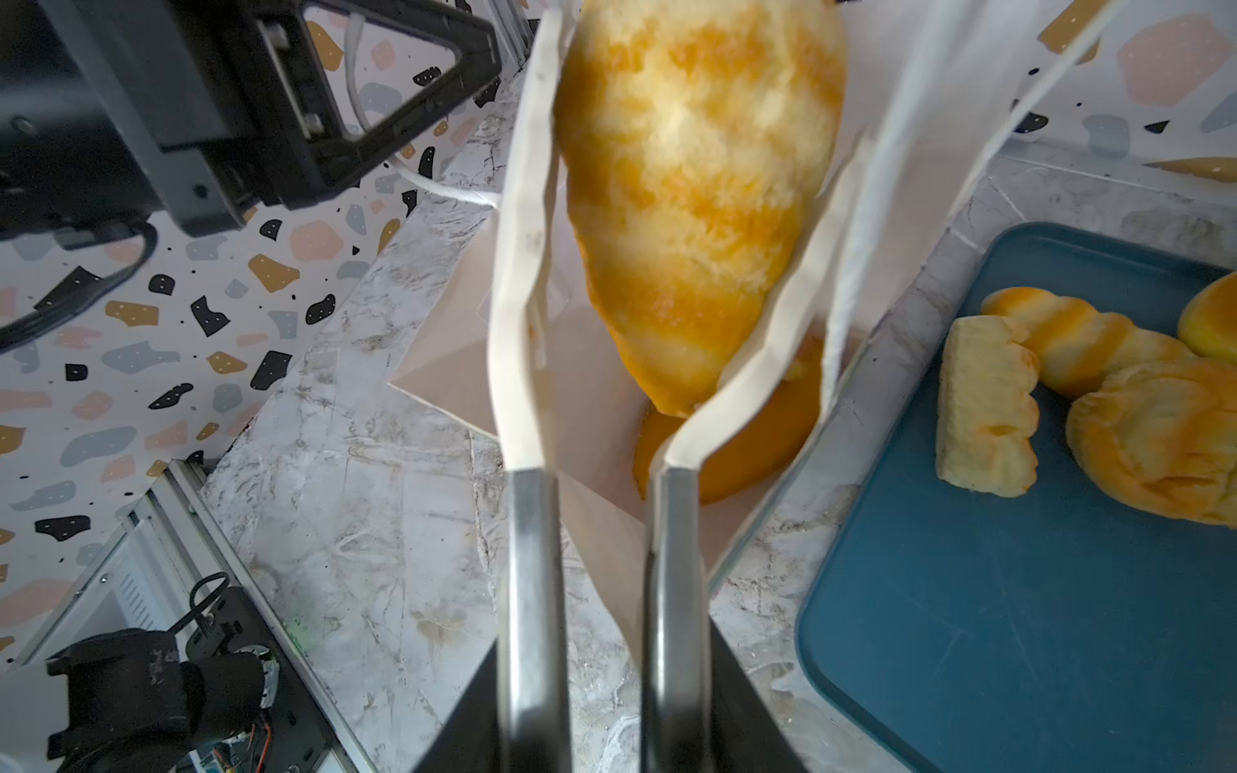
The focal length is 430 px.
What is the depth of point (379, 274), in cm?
56.6
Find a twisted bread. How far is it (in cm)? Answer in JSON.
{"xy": [1084, 348], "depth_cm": 28.3}
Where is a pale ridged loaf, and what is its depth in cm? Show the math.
Pixel: (984, 408)
Edges: (985, 492), (991, 315)
Size in the image = √((991 − 985)² + (492 − 315)²) = 177 px
Real size ≈ 10.9 cm
Depth = focal length × real size ÷ size in the image = 430 × 10.9 ÷ 177 = 26.5 cm
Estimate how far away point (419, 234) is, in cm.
57.1
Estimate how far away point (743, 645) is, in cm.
31.3
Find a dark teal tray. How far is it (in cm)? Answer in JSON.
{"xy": [1004, 636], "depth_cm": 27.1}
